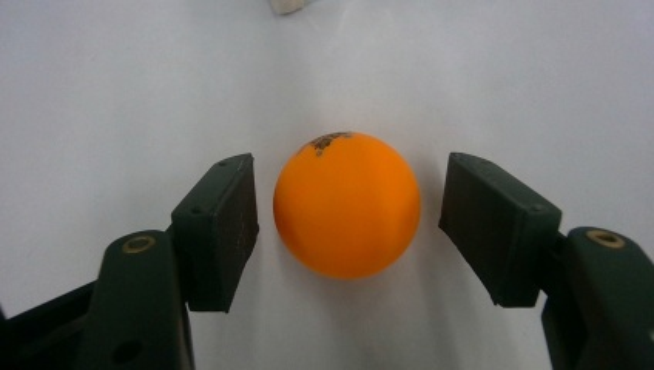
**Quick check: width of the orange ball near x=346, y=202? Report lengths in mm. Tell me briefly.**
A grasp on the orange ball near x=346, y=202 requires a jaw opening of about 39 mm.

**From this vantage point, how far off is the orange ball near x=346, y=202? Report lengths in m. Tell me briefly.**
The estimated depth of the orange ball near x=346, y=202 from the camera is 0.085 m.

